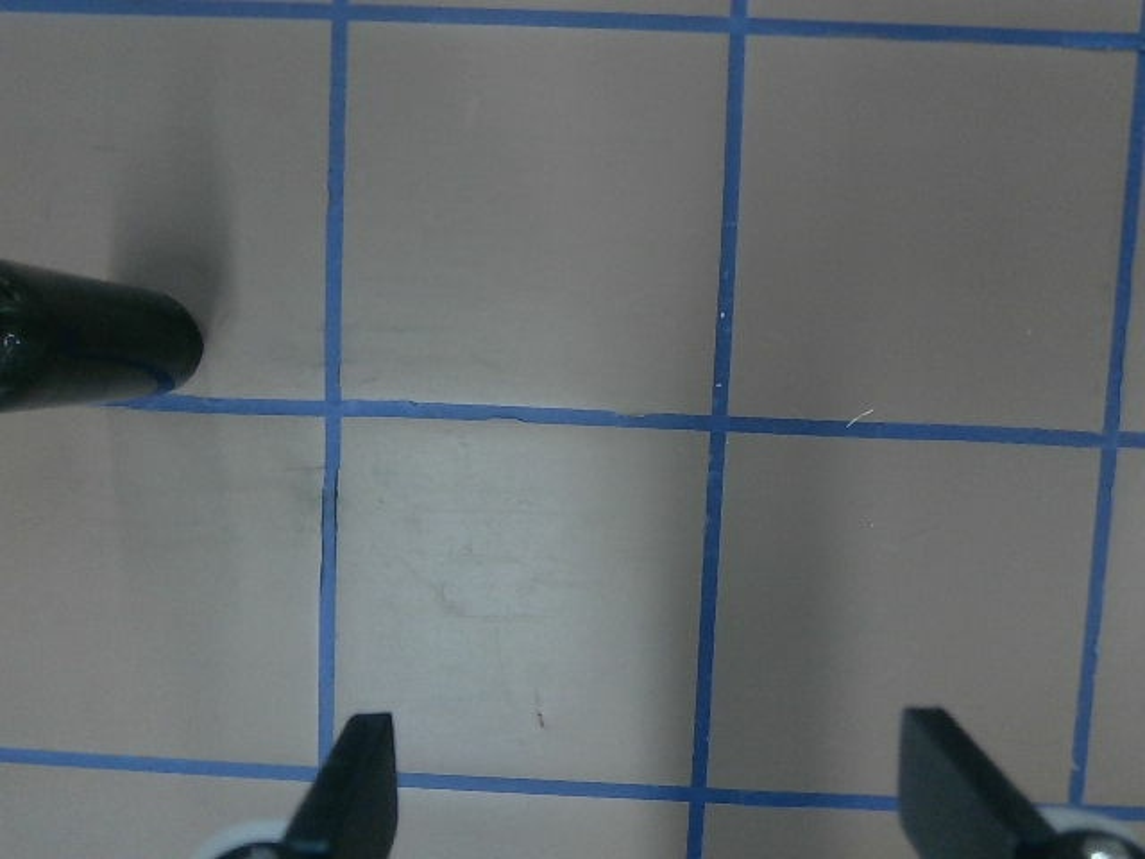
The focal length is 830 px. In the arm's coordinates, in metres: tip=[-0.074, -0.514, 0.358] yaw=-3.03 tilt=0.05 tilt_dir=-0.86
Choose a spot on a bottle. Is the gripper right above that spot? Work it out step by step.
Bottle: at (81, 339)
Where the gripper would land: (615, 489)
Gap right in the picture ≈ -0.259 m
Gap up in the picture ≈ 0.089 m
Picture right, in the arm's axes = (cos(yaw), sin(yaw)) = (cos(-3.03), sin(-3.03)) = (-0.994, -0.111)
Picture up, in the arm's axes = (-sin(yaw), cos(yaw)) = (0.111, -0.994)
Move = gap right * picture right + gap up * picture up = -0.259 * (-0.994, -0.111) + 0.089 * (0.111, -0.994) = (0.267, -0.060) m
Goal = tip + move = (-0.074, -0.514) + (0.267, -0.060) = (0.193, -0.574) m
Distance to move = sqrt(0.267^2 + (-0.060)^2) = 0.274 m
Lined up (within 0.02 m)? 0.274 >= 0.02, so no
